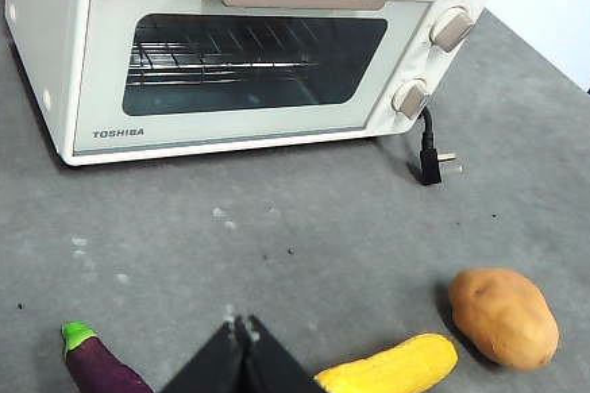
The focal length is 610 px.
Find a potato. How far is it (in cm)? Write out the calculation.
Position in the image: (500, 309)
Edge pixels: (475, 345), (535, 285)
Size in pixels = sqrt((535 - 475)**2 + (345 - 285)**2) = 85 px
True size ~ 6.8 cm
Distance from the camera = focal length * true size / size in pixels = 610 * 6.8 / 85 = 48.8 cm
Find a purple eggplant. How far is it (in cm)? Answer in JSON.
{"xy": [114, 390], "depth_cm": 35.8}
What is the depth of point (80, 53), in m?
0.403
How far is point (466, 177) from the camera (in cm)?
67.7
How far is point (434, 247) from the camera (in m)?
0.578
